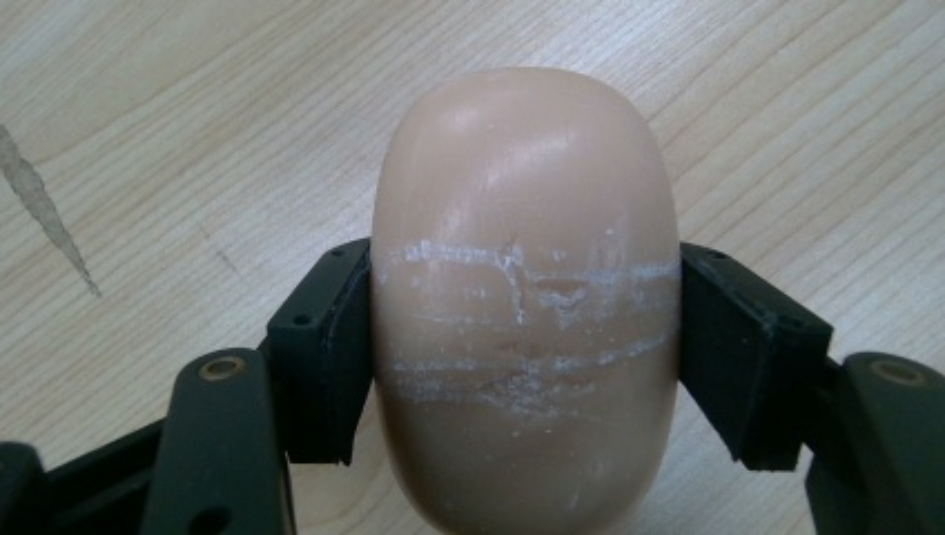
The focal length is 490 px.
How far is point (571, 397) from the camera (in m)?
0.075
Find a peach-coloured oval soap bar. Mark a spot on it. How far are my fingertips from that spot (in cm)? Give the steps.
Where the fingertips would meet: at (513, 299), depth ≈ 11.4 cm
Peach-coloured oval soap bar: at (527, 239), depth ≈ 7.5 cm
Forward = object depth − fingertip depth = 7.5 − 11.4 = -3.9 cm
Right of the fingertips ≈ -0.1 cm
Down from the fingertips ≈ -1.2 cm
Distance = √(forward² + right² + down²) = √((-3.9)² + (-0.1)² + (-1.2)²) = 4.1 cm
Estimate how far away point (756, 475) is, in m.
0.129
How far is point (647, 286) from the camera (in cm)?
7.9
